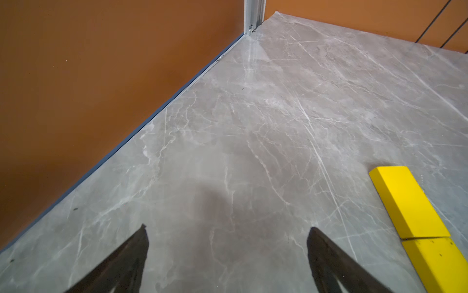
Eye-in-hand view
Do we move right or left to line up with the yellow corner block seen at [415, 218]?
right
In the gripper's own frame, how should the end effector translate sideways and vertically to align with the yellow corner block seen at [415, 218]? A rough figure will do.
right: 161mm; down: 29mm
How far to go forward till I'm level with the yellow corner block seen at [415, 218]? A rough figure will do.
~37mm
